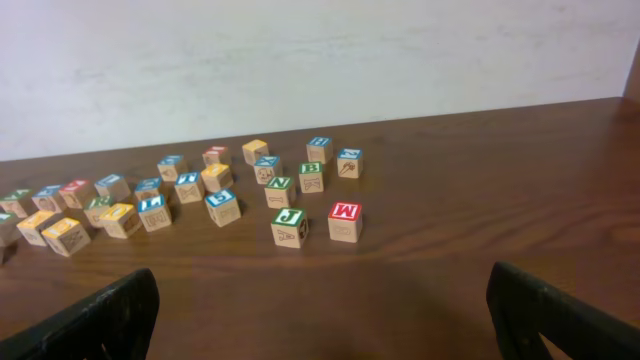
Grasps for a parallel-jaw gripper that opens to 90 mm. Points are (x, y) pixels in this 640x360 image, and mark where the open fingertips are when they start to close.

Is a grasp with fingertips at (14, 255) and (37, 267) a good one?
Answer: No

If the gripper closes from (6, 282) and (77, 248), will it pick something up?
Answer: No

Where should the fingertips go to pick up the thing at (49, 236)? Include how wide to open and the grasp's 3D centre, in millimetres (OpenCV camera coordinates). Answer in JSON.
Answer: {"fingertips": [[39, 258], [101, 229]], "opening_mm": 65, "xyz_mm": [-294, 77, 386]}

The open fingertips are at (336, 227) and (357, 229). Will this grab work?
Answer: No

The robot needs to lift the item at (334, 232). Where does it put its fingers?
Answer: [[323, 225], [371, 232]]

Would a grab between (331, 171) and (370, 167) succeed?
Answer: Yes

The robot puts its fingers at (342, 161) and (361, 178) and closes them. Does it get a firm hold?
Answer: Yes

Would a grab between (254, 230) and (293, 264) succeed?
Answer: No

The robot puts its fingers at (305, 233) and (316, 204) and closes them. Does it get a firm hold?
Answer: No

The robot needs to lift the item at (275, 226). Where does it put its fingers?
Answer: [[269, 231], [315, 236]]

